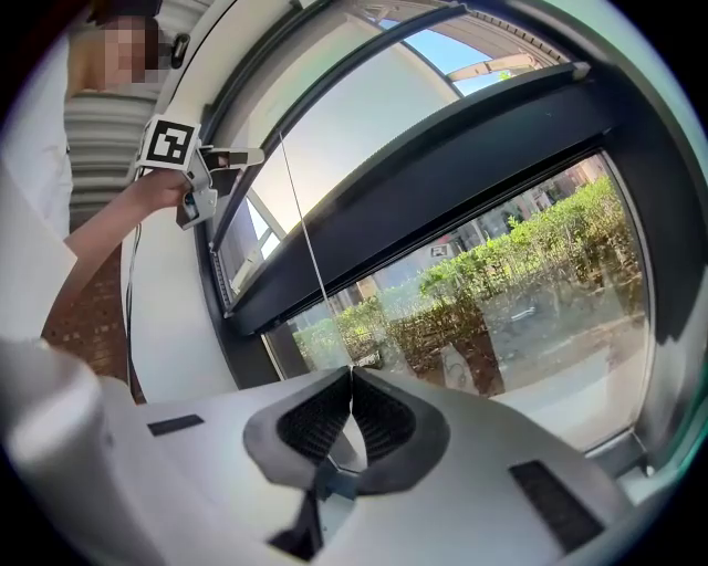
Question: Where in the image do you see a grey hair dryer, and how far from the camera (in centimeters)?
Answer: not in this picture

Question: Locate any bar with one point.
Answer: <444, 188>

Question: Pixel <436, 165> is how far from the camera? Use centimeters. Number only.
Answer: 12.8

